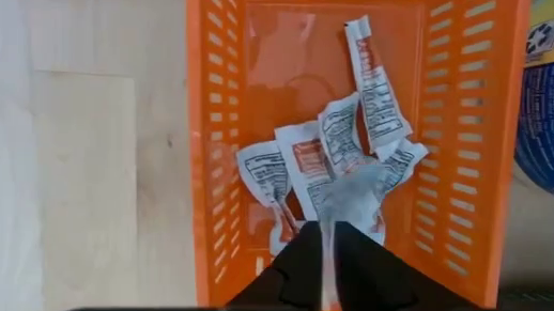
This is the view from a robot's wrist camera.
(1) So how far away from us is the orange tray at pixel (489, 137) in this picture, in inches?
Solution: 5in, roughly.
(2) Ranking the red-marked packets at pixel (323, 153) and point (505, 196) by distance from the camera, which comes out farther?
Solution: My answer is the red-marked packets at pixel (323, 153).
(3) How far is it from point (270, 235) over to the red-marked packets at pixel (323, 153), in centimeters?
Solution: It comes to 5cm.
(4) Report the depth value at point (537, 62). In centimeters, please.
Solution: It's roughly 13cm from the lens.
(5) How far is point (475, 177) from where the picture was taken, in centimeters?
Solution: Estimated at 13cm.
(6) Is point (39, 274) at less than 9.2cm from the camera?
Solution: No.
